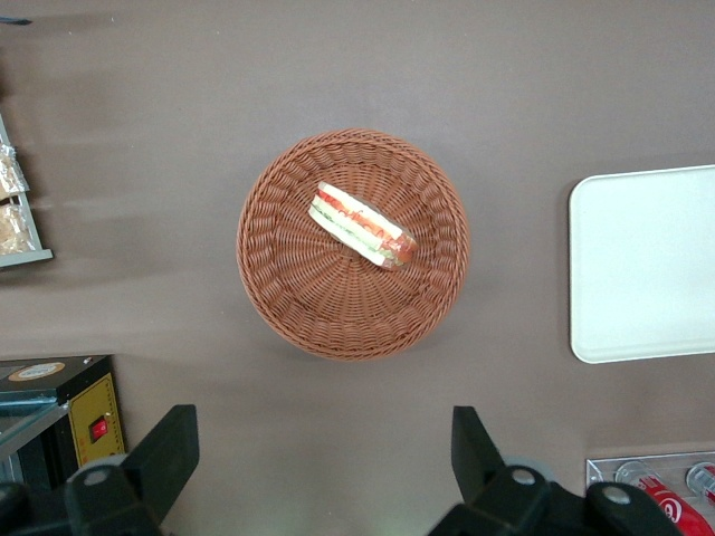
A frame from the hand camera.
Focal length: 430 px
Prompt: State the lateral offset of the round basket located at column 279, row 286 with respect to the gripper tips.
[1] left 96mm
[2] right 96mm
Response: [1] left 96mm

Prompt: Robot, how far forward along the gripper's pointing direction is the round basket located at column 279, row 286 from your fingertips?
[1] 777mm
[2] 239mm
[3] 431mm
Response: [3] 431mm

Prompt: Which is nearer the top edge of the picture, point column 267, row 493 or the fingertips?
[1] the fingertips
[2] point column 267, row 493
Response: [1] the fingertips

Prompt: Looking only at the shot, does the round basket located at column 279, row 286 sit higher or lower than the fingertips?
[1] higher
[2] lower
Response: [1] higher

